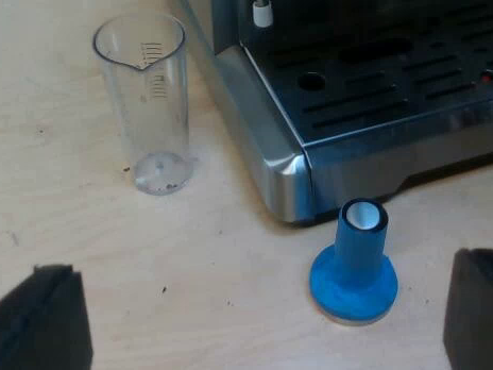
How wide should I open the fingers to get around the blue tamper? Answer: Approximately 4.5 centimetres.
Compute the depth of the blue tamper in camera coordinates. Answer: 34.2 centimetres.
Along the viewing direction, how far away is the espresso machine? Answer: Depth: 45.7 centimetres.
